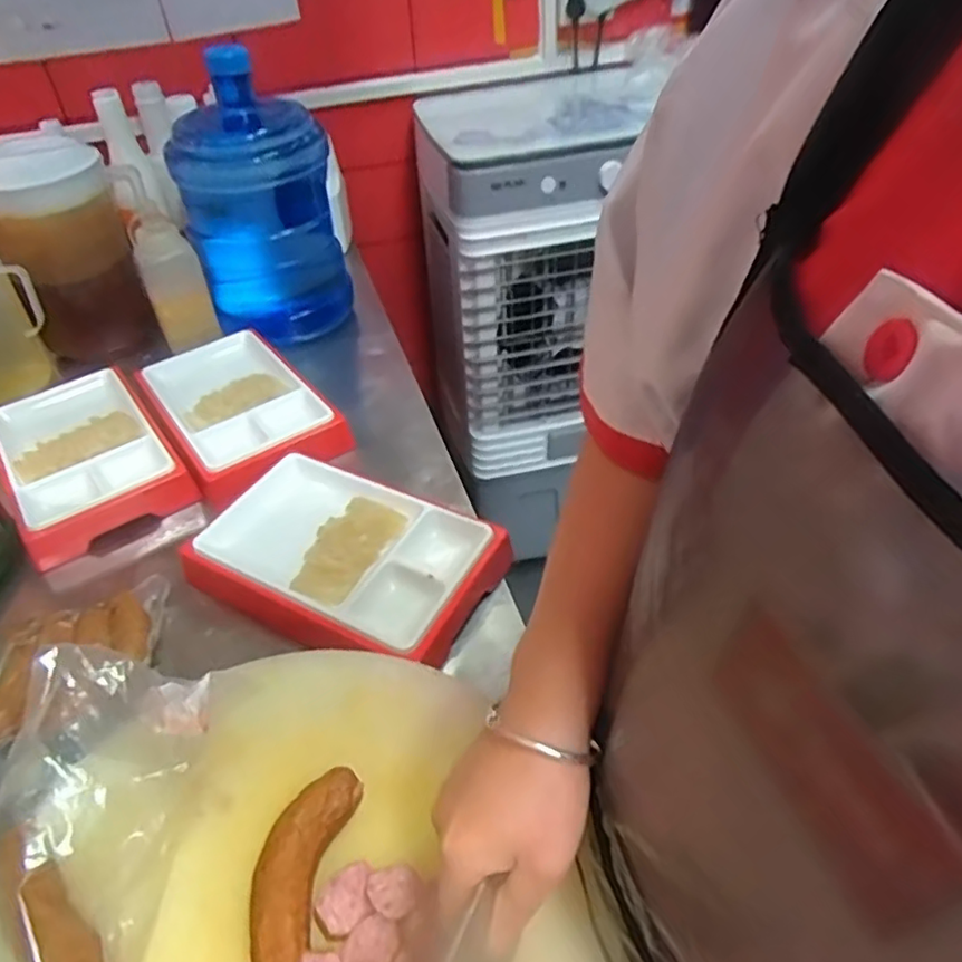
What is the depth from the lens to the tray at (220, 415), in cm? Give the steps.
Edges: (175, 448), (315, 388)
Physical size parallel to the image plane ≈ 19.3 cm
Size in pixels = √((315 - 175)² + (448 - 388)²) = 152 px
Focal length ≈ 700 px
Distance from the camera = focal length × physical size / size in pixels = 700 × 19.3 / 152 = 88.9 cm
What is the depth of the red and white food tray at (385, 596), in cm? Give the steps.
Edges: (206, 526), (467, 621)
Physical size parallel to the image plane ≈ 29.1 cm
Size in pixels = √((467 - 206)² + (621 - 526)²) = 278 px
Distance from the camera = focal length × physical size / size in pixels = 700 × 29.1 / 278 = 73.3 cm
